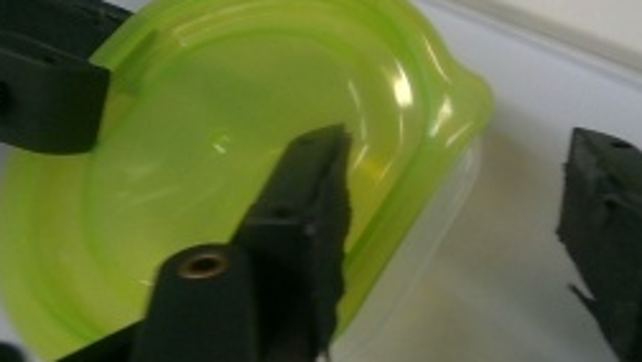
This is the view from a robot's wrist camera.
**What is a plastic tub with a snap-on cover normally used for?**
It's normally used for storing food or other small items.

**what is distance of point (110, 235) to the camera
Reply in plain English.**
That's 12 centimeters.

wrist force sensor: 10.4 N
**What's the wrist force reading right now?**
10.4 N

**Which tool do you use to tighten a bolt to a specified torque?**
A torque wrench

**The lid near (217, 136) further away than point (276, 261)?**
Yes

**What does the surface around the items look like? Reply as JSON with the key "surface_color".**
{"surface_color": "white"}

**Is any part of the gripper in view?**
Yes, black gripper fingers are in view.

